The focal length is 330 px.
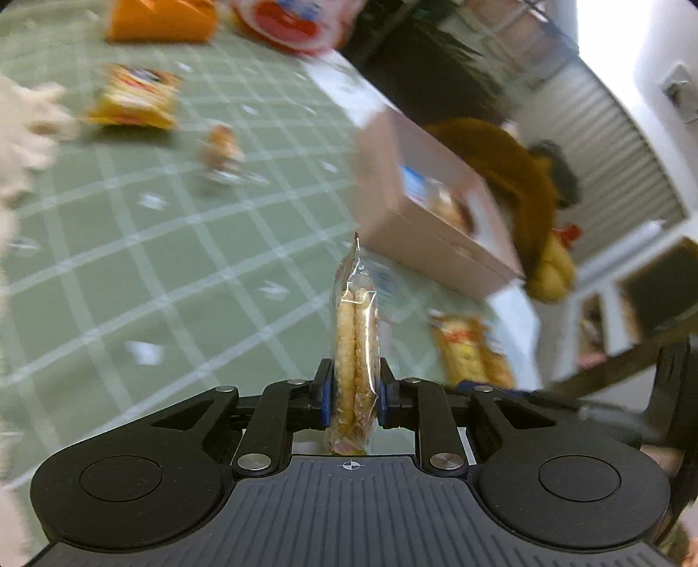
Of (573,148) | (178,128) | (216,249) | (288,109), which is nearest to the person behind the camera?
(216,249)

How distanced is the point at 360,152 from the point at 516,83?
2.033 metres

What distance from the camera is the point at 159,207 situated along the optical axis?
196mm

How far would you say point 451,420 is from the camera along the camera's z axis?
76 millimetres

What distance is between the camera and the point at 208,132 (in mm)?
257

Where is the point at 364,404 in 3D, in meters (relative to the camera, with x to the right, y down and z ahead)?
(0.005, 0.042, 0.114)

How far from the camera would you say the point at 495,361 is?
0.307 m

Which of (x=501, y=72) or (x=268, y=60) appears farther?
(x=501, y=72)

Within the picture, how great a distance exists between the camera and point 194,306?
0.602 feet

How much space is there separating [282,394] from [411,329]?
215 millimetres

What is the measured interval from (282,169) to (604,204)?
4848 mm

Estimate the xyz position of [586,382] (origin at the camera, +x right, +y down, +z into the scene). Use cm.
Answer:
(182.3, 72.4, 195.3)

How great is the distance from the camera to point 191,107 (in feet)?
0.845

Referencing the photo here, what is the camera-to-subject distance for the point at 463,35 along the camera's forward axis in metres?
1.677

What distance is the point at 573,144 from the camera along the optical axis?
3.390 metres

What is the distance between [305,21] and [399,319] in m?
0.490

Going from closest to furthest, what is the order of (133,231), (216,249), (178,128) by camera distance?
(133,231) → (216,249) → (178,128)

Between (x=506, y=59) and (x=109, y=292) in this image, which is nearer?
(x=109, y=292)

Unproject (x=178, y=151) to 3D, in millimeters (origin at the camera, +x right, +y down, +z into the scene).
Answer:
(-141, -114, 226)

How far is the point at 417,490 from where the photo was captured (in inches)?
2.06

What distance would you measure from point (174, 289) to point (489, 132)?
87.7cm

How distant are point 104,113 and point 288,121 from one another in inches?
8.45

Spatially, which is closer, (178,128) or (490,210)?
(178,128)
